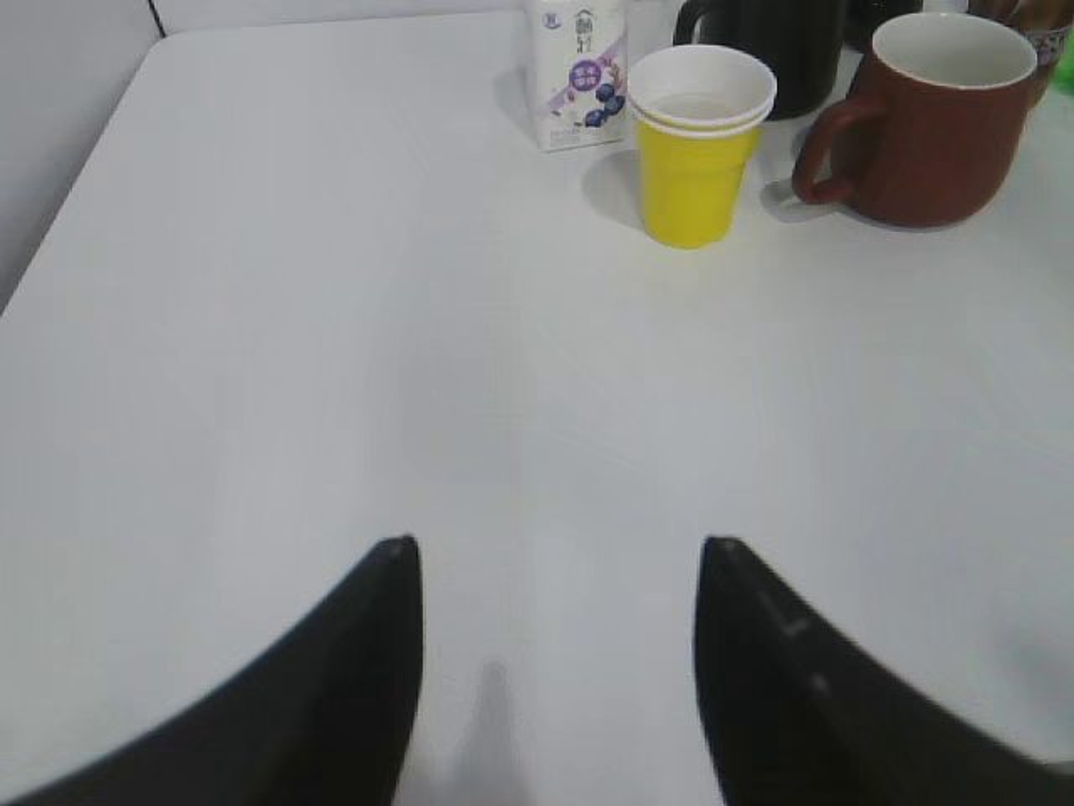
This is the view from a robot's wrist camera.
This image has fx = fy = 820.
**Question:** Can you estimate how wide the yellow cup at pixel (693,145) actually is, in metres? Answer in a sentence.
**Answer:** The breadth of the yellow cup at pixel (693,145) is about 0.057 metres.

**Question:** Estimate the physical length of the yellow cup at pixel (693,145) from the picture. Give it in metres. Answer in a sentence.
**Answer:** Judging from the image, the yellow cup at pixel (693,145) is about 0.103 metres long.

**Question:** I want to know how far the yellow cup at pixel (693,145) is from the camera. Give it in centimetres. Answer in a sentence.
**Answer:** The camera sees the yellow cup at pixel (693,145) at a depth of 39.0 centimetres.

